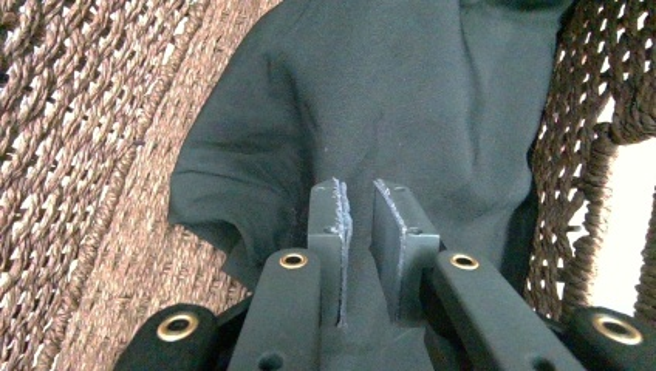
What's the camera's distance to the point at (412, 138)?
14.9 cm
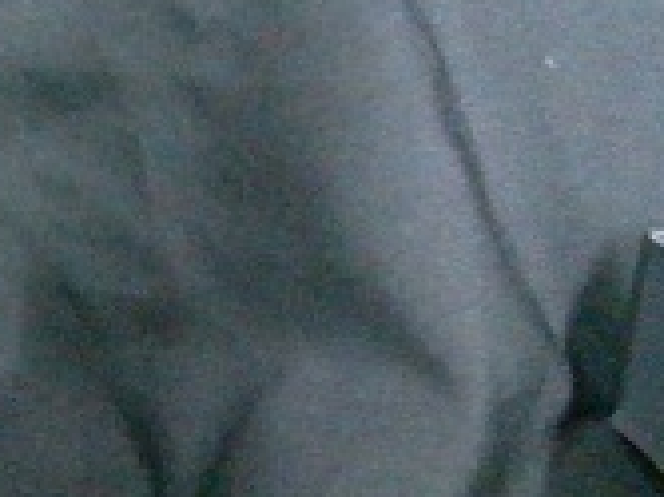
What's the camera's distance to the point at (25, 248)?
10.5 cm
